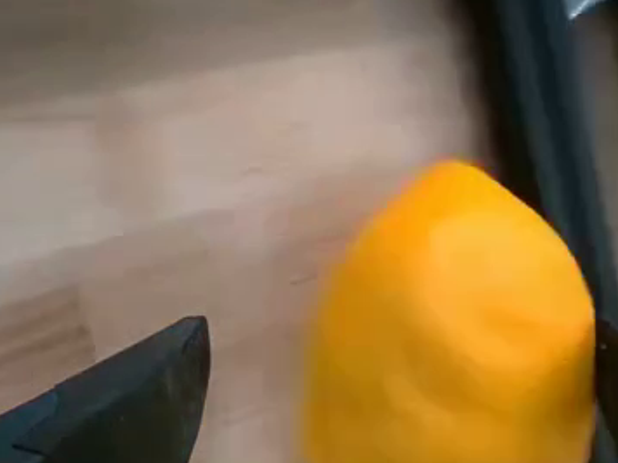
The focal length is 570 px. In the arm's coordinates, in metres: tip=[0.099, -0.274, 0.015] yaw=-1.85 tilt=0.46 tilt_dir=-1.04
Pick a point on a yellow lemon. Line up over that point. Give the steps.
Yellow lemon: at (450, 363)
Going straight down, the gripper lands at: (411, 339)
Error right in the image ~ 0.000 m
Error up in the image ~ -0.001 m
Image right, in the arm's axes = (cos(yaw), sin(yaw)) = (cos(-1.85), sin(-1.85)) = (-0.276, -0.961)
Image up, in the arm's axes = (-sin(yaw), cos(yaw)) = (0.961, -0.276)
Move = error right * image right + error up * image up = 0.000 * (-0.276, -0.961) + (-0.001) * (0.961, -0.276) = (-0.001, 0.000) m
Goal = tip + move = (0.099, -0.274) + (-0.001, 0.000) = (0.098, -0.274) m
Length of the move = sqrt((-0.001)**2 + 0.000**2) = 0.001 m
Lined up to begin with (within 0.02 m)? 0.001 < 0.02, so yes
